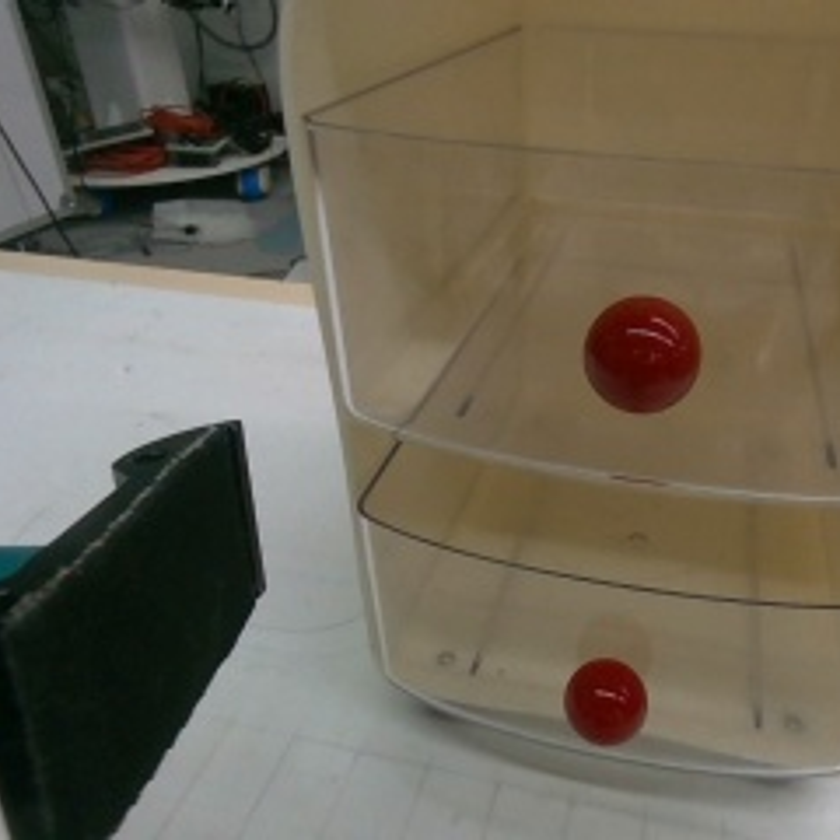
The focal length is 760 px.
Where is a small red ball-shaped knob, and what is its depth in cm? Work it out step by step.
Position in the image: (642, 358)
Endpoints: (586, 355), (698, 355)
Apparent size = 698 − 586 = 112 px
True size ≈ 1.6 cm
Depth = focal length × true size / apparent size = 760 × 1.6 / 112 = 10.9 cm
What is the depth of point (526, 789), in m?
0.198
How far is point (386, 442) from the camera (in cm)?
16.4
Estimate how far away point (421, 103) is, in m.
0.176
